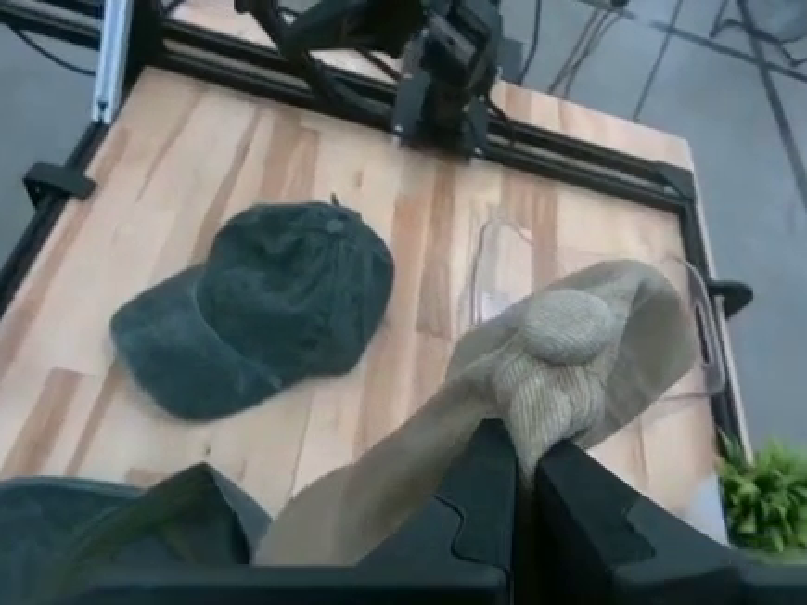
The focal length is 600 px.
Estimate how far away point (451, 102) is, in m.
0.744
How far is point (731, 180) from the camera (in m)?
2.451
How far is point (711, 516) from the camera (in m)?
0.560
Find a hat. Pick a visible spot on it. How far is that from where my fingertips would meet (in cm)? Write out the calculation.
Where the fingertips would meet: pixel (516, 440), depth ~ 10.9 cm
Hat: pixel (260, 321), depth ~ 51.4 cm
Forward = object depth - fingertip depth = 51.4 - 10.9 = 40.5 cm
Right of the fingertips ~ -17.9 cm
Down from the fingertips ~ -3.2 cm
Total distance = sqrt(forward**2 + right**2 + down**2) = sqrt(40.5**2 + (-17.9)**2 + (-3.2)**2) = 44.4 cm
